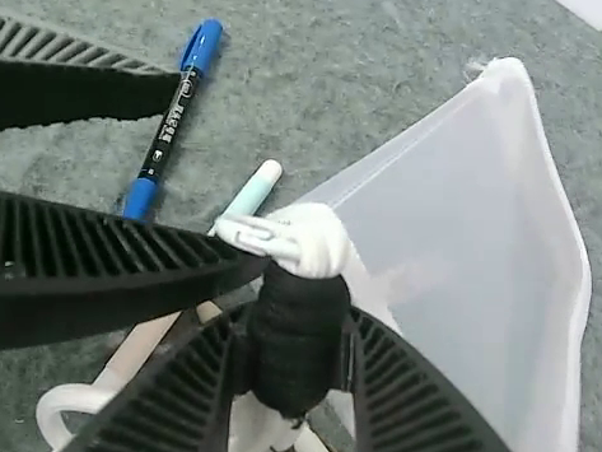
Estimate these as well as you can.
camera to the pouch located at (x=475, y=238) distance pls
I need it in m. Looks like 0.301 m.
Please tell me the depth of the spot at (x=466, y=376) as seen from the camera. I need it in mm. Estimated at 268 mm.
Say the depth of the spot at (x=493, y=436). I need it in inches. Roughly 3.4 in.
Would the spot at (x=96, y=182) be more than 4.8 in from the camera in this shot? yes
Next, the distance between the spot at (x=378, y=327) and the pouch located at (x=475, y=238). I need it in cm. My estimate is 19.8 cm.
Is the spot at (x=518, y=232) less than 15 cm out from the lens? no
